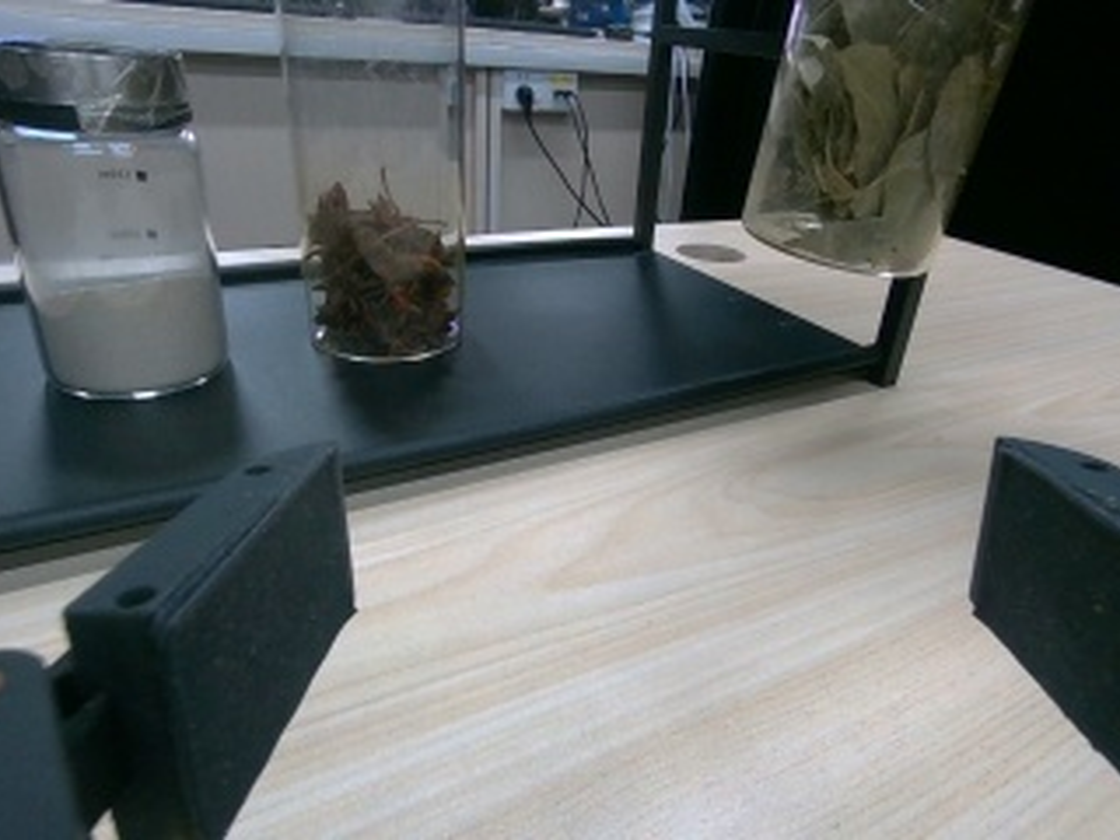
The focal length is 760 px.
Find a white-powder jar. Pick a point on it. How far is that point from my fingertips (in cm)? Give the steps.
Where the fingertips would meet: at (666, 470), depth ≈ 11.4 cm
White-powder jar: at (106, 218), depth ≈ 22.8 cm
Ahead = object depth - fingertip depth = 22.8 - 11.4 = 11.4 cm
Right of the fingertips ≈ -15.9 cm
Down from the fingertips ≈ -6.9 cm
Total distance = √(ahead² + right² + down²) = √(11.4² + (-15.9)² + (-6.9)²) = 20.7 cm
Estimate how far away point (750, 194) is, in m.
0.257
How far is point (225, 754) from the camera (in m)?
0.070
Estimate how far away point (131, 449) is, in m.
0.230
